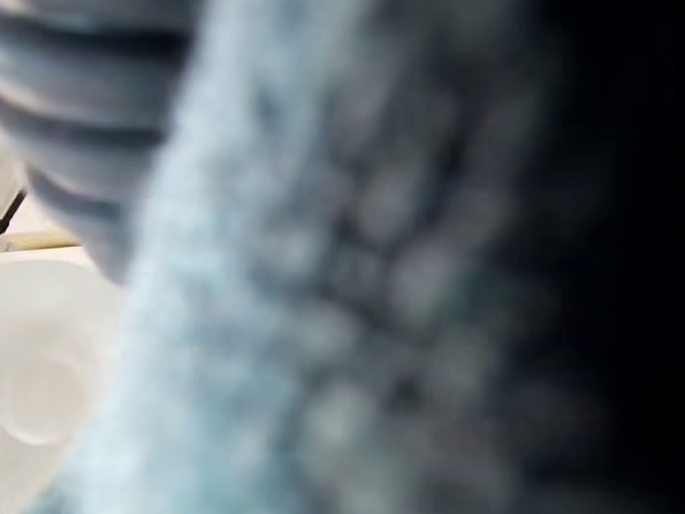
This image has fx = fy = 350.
Measure how much further back pixel x=448, y=218 is relative to pixel x=511, y=76. In cm, please. Just the number.

2.3

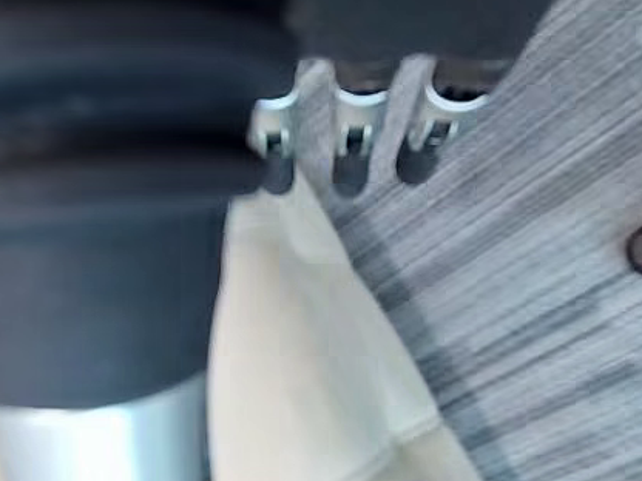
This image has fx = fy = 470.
Measure how much further back pixel x=468, y=210 is relative to pixel x=192, y=458. In cm, please. Just the number.

51.0

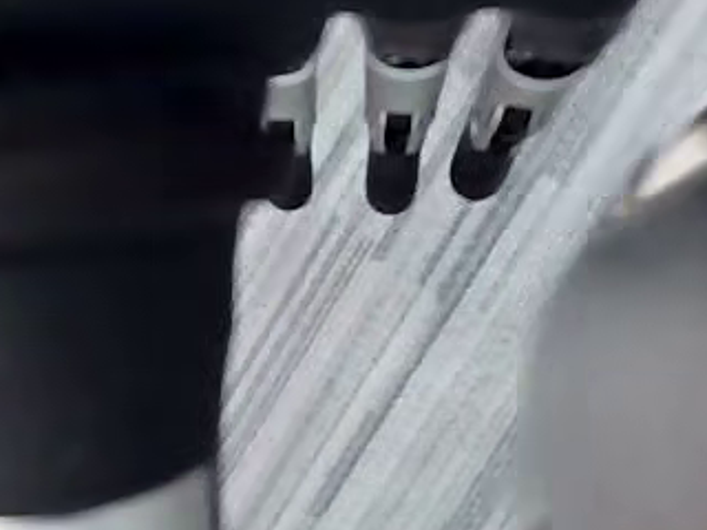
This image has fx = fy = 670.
Measure how much further back pixel x=248, y=500 is relative to pixel x=659, y=283. In cm, please. Just the number.

48.8

